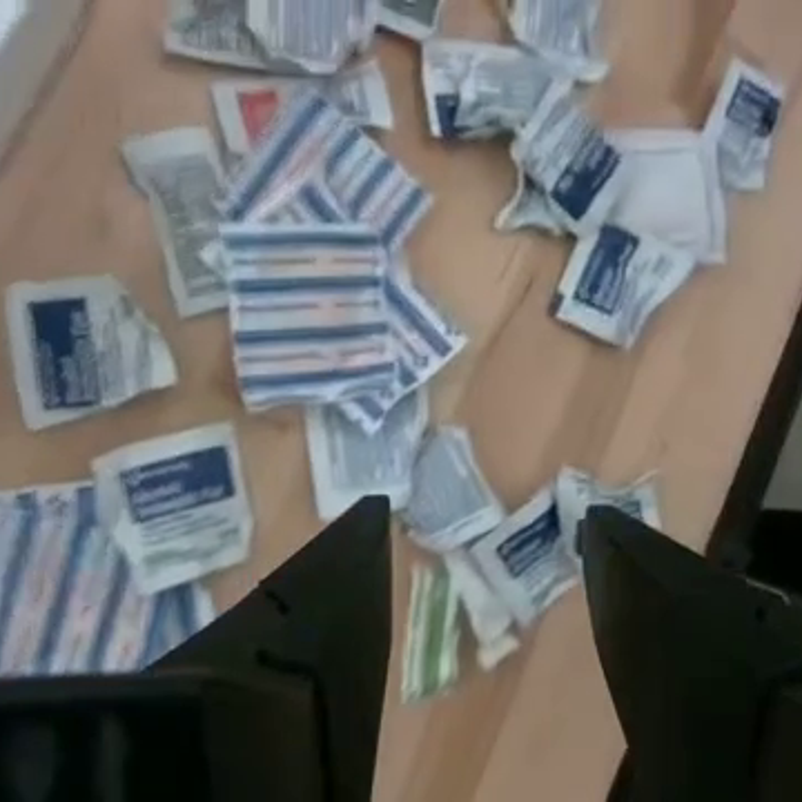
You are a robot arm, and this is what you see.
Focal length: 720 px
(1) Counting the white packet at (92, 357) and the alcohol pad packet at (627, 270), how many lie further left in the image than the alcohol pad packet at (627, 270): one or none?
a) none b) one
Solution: b
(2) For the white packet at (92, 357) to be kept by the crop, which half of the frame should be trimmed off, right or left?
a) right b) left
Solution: a
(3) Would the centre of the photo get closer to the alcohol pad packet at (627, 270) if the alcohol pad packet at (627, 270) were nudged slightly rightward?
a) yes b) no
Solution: b
